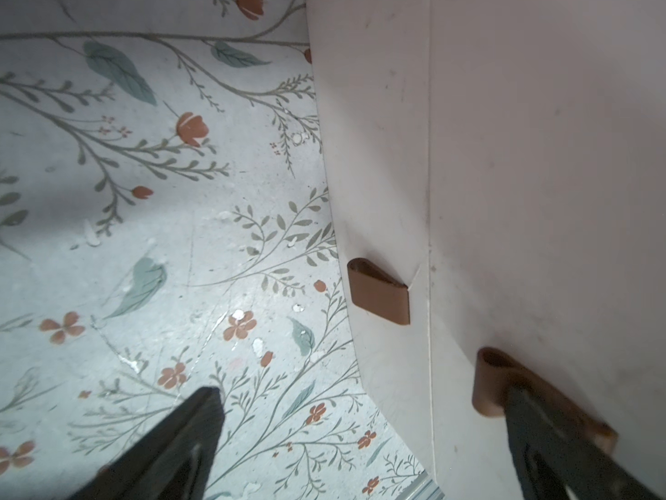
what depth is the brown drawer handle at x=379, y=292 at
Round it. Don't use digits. Six inches.
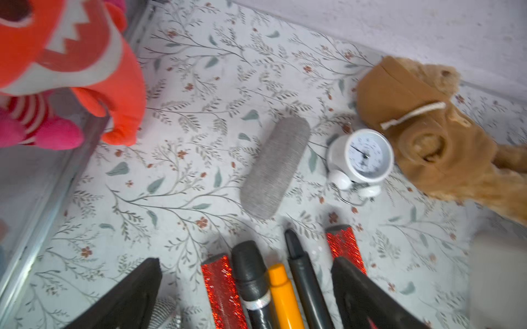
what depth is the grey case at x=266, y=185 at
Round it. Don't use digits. Ten inches.
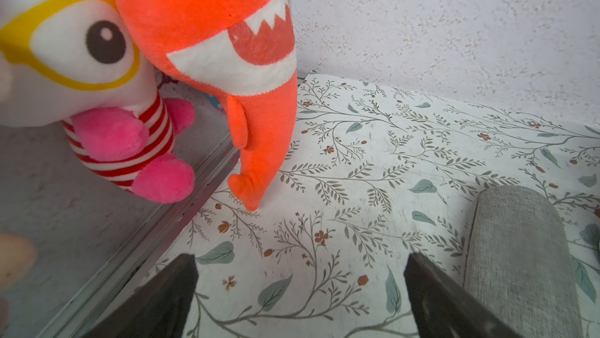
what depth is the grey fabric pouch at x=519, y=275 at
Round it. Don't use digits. Six inches.
